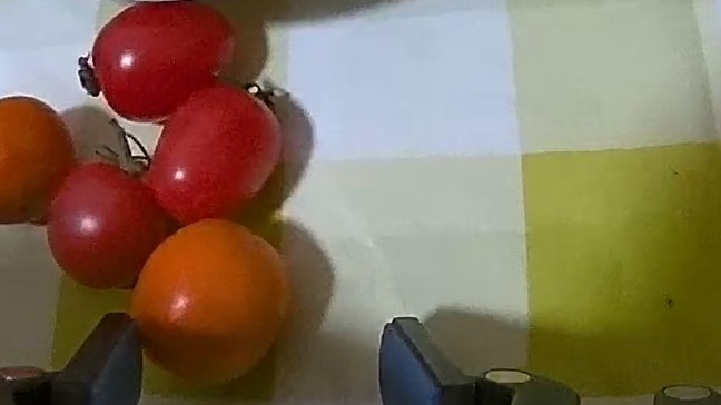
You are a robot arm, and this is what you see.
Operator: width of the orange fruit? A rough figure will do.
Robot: Probably around 0.03 m.
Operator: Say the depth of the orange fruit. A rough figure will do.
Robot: 0.16 m or so.
